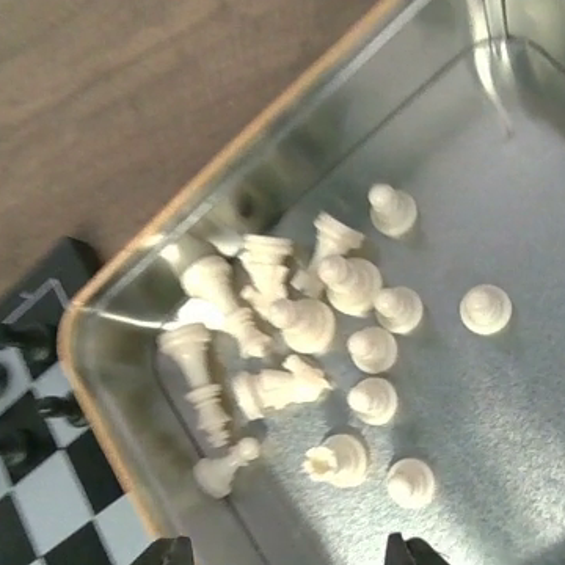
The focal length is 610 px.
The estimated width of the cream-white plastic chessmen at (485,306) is 1.6 cm.
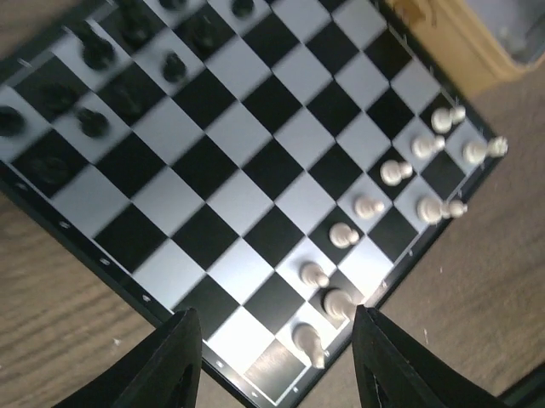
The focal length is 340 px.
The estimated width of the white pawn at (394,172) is 1.6 cm.
